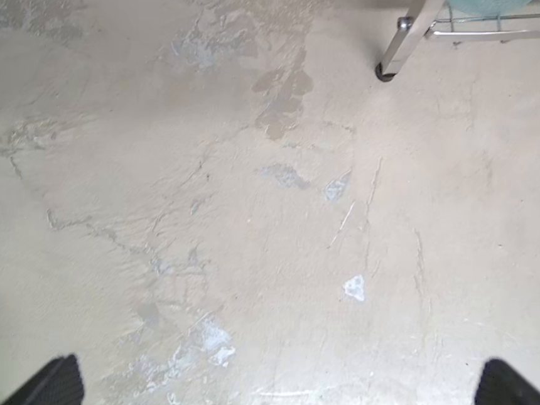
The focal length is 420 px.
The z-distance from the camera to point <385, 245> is 328 mm.
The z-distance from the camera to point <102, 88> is 330 mm.
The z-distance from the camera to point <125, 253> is 326 mm.
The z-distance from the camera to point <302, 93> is 330 mm.
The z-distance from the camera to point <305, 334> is 326 mm.
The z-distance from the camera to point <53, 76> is 330 mm.
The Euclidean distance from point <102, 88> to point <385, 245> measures 249 mm.
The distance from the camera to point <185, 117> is 329 mm.
